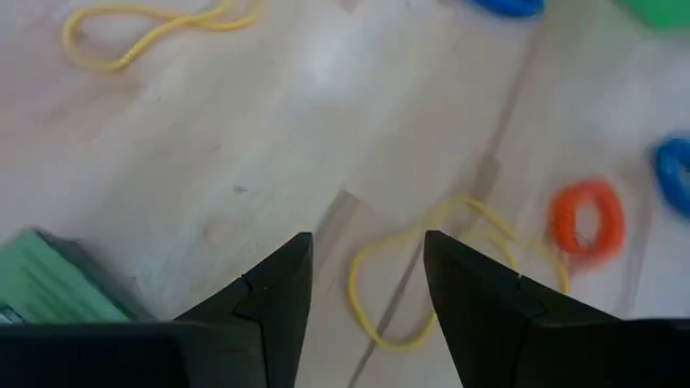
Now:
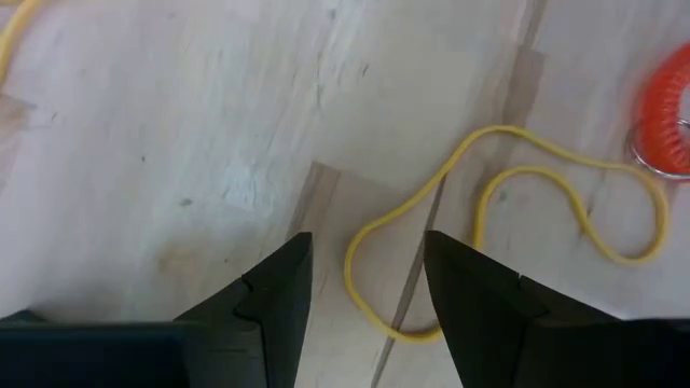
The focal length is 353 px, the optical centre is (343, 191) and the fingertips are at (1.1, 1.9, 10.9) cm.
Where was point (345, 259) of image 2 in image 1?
[350, 270]
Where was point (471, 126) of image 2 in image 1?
[452, 192]
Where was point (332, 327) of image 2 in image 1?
[326, 329]
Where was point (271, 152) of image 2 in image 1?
[314, 173]
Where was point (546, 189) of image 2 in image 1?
[495, 253]
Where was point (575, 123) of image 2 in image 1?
[515, 212]
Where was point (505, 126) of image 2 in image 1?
[473, 201]
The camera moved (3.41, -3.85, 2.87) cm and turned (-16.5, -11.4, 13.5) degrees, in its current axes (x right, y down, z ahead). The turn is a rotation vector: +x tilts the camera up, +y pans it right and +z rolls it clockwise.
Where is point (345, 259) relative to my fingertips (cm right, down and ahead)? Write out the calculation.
In image 1: (350, 270)
Lens distortion: small
Without the rotation = (350, 270) rotated by (16.5, 11.4, -13.5) degrees = (427, 156)
Disparity in y = 156 − 259 = -103 px
Pixels from centre = 156 − 191 = -35 px
Depth = (focal length × move down − pixels from centre × move ahead) / disparity = (353 × (-3.85) − (-35) × 2.87) / (-103) = (-1359.05 − (-100.45)) / (-103) = -1258.6 / (-103) = 12.2 cm
Right of the camera = (x − centre x) × depth / focal length = (345 − 343) × 12.2 / 353 = 0.1 cm
Down from the camera = (y − centre y) × depth / focal length = (259 − 191) × 12.2 / 353 = 2.4 cm
Offset = (right, down, depth) − fingertips = (0.1, 2.4, 12.2) − (1.1, 1.9, 10.9) = (-1.0, 0.5, 1.3) cm
Would the fingertips close on that exact spot? maybe
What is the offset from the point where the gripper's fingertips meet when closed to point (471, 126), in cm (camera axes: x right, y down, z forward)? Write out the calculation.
In image 1: (452, 192)
Lens distortion: small
Without the rotation = (452, 192) rotated by (16.5, 11.4, -13.5) degrees = (527, 44)
Disparity in y = 44 − 126 = -82 px
Pixels from centre = 44 − 191 = -147 px
Depth = (focal length × move down − pixels from centre × move ahead) / disparity = (353 × (-3.85) − (-147) × 2.87) / (-82) = (-1359.05 − (-421.89)) / (-82) = -937.16 / (-82) = 11.4 cm
Right of the camera = (x − centre x) × depth / focal length = (471 − 343) × 11.4 / 353 = 4.1 cm
Down from the camera = (y − centre y) × depth / focal length = (126 − 191) × 11.4 / 353 = -2.1 cm
Offset = (right, down, depth) − fingertips = (4.1, -2.1, 11.4) − (1.1, 1.9, 10.9) = (3.0, -4.0, 0.5) cm
Would the fingertips close on that exact spot? no
